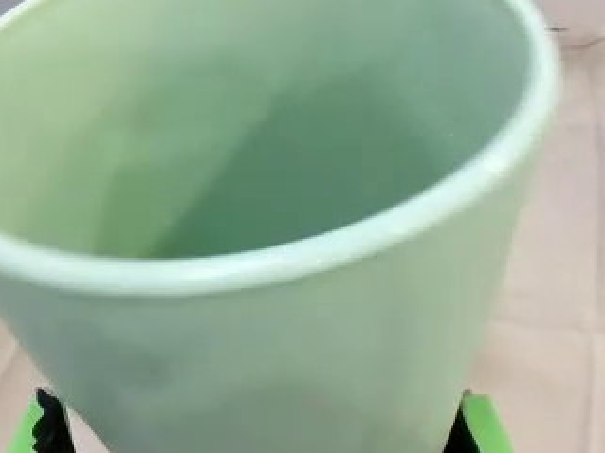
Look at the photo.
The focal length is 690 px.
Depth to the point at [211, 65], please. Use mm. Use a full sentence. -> The distance between the lens and the point at [211, 65] is 114 millimeters.
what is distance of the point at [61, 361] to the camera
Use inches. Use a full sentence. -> The depth of the point at [61, 361] is 2.8 inches.
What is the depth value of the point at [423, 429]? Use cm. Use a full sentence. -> The point at [423, 429] is at a depth of 9.2 centimeters.
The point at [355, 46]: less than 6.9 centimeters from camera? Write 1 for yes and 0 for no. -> 0
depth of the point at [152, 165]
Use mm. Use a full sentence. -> Relative to the camera, the point at [152, 165] sits at a depth of 120 millimeters.
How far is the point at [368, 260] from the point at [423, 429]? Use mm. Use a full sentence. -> As the crow flies, the point at [368, 260] to the point at [423, 429] is 43 millimeters.
